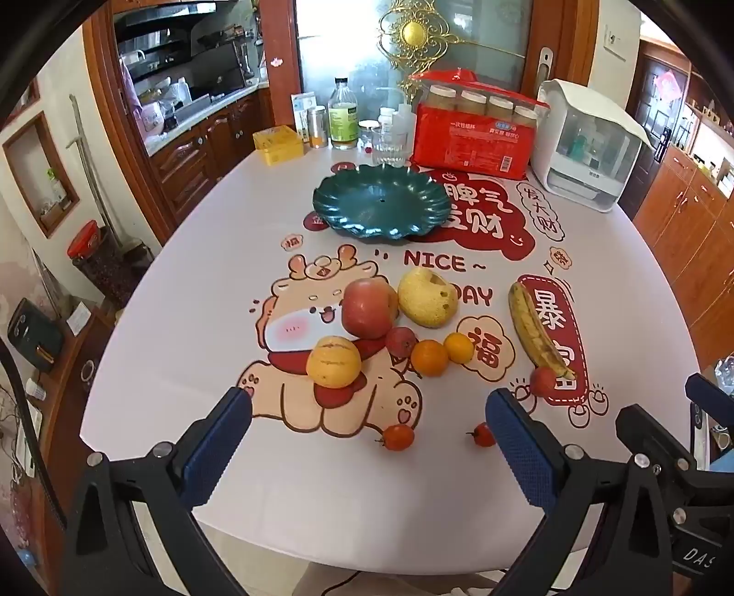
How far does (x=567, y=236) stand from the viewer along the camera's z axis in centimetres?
45.9

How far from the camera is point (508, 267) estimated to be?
0.400 m

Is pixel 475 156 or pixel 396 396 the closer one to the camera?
pixel 396 396

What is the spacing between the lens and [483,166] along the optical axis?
561mm

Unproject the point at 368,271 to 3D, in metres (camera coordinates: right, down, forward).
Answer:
(0.002, -0.037, 0.391)

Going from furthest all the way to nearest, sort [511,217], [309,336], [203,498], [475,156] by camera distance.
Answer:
[475,156] > [511,217] > [309,336] > [203,498]

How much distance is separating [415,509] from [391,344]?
175mm

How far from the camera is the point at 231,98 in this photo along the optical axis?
4.479ft

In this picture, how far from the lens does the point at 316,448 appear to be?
0.819ft

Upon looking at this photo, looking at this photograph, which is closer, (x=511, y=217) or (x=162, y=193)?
(x=511, y=217)

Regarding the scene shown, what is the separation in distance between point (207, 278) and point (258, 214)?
0.165 m

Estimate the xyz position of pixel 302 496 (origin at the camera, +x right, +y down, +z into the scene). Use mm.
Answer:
(-62, 191, 219)

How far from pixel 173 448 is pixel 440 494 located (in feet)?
0.826

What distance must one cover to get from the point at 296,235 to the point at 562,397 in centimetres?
45.3

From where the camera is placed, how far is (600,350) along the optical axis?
0.306 metres

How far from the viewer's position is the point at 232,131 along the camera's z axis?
1505mm

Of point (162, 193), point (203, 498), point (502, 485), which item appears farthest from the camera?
point (162, 193)

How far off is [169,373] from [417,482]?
32.4 cm

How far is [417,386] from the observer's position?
29.1 centimetres

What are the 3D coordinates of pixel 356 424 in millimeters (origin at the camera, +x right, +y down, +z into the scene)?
(-10, 128, 266)

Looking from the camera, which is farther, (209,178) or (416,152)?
(209,178)

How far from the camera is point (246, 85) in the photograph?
5.196ft

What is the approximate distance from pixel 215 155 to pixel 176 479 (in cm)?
186.7
